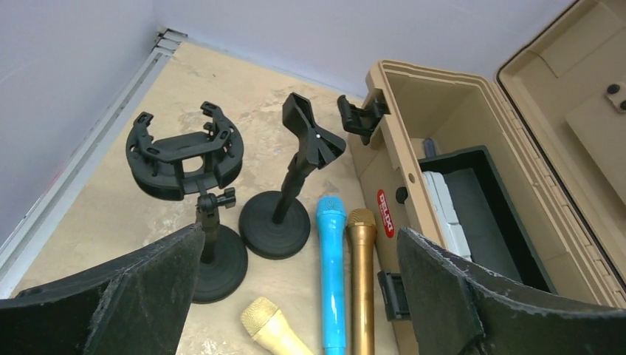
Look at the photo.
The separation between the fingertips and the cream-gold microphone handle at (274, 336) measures 28.0 cm.
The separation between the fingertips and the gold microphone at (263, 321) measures 27.1 cm.
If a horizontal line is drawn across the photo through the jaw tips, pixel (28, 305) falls below it.
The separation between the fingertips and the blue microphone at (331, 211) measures 33.5 cm.
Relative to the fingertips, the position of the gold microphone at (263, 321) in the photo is lower.
